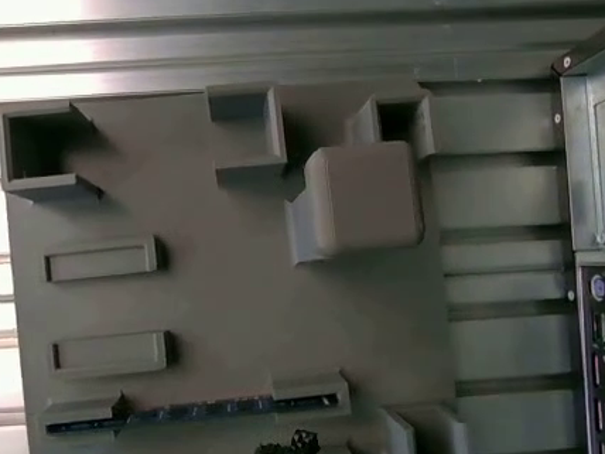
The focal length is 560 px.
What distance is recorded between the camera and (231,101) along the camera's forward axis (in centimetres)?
25.8

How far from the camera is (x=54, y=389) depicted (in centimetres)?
26.6

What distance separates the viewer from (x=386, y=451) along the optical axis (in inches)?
11.02

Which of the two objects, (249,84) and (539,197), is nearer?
(249,84)

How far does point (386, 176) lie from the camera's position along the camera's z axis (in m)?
0.150

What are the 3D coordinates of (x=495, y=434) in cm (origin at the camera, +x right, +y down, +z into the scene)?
(10.1, 10.9, 29.9)

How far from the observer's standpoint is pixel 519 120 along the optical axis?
312 millimetres

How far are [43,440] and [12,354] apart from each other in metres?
0.046

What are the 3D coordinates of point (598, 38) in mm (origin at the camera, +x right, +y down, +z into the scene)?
(137, -87, 276)

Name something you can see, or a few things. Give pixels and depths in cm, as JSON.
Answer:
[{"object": "thin dark blue strip", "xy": [197, 413], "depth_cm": 25.6}]

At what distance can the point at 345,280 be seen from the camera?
0.944ft

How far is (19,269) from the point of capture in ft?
0.881

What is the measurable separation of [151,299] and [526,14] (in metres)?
0.250

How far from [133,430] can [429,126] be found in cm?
20.3

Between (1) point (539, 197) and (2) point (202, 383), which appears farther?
(1) point (539, 197)

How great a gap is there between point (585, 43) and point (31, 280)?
295 mm

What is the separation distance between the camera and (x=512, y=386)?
0.304 meters
